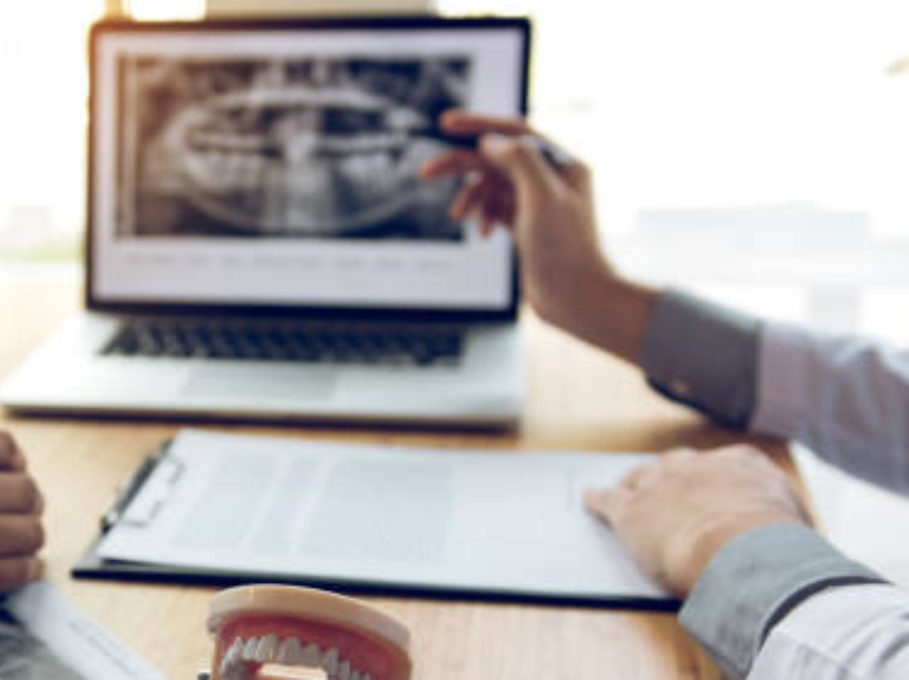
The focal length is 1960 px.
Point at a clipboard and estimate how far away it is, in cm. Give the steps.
Position in the image: (172, 478)
Edge pixels: (104, 517), (678, 604)
Size in the image = sqrt((678 - 104)^2 + (604 - 517)^2) = 581 px
Real size ≈ 30.0 cm
Distance = focal length * real size / size in the image = 1960 * 30.0 / 581 = 101.2 cm
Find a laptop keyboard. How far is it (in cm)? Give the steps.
Position in the image: (280, 343)
Edge pixels: (112, 338), (459, 348)
Size in the image = sqrt((459 - 112)^2 + (348 - 338)^2) = 347 px
Real size ≈ 22.5 cm
Distance = focal length * real size / size in the image = 1960 * 22.5 / 347 = 127.1 cm
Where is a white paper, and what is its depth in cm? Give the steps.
Position in the image: (379, 517)
Edge pixels: (133, 502), (664, 594)
Size in the image = sqrt((664 - 133)^2 + (594 - 502)^2) = 539 px
Real size ≈ 27.5 cm
Distance = focal length * real size / size in the image = 1960 * 27.5 / 539 = 100.0 cm
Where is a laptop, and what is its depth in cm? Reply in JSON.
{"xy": [288, 230], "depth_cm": 131.9}
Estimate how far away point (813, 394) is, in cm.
113.1
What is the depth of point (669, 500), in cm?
95.3
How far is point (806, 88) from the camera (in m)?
1.718
